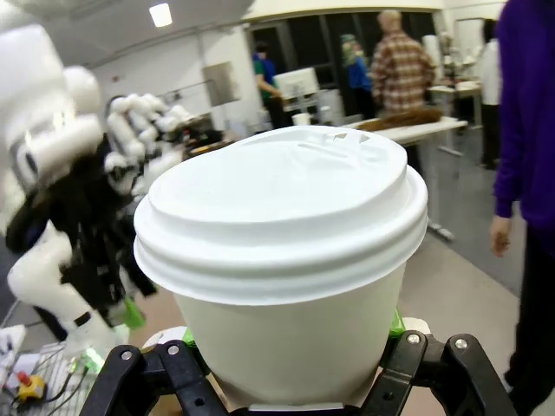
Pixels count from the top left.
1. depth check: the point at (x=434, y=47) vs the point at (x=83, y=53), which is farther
The point at (x=434, y=47) lies farther out.
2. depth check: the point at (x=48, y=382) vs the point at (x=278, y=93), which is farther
The point at (x=278, y=93) lies farther out.
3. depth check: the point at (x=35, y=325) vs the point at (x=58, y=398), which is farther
The point at (x=35, y=325) lies farther out.
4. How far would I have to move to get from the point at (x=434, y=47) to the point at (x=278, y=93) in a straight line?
I get 13.2 feet.
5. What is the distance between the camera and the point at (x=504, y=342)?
Approximately 4.1 feet.
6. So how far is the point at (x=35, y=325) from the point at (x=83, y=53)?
13.9 feet or so.
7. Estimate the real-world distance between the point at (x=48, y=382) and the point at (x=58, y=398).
Just about 0.3 feet.
